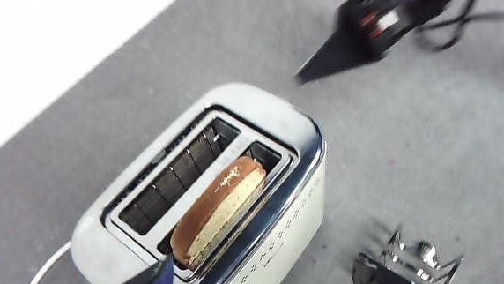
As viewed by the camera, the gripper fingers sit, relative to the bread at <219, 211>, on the right.
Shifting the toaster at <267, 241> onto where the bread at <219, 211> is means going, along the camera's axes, 3.8 centimetres to the left, 2.9 centimetres up and 3.8 centimetres back.
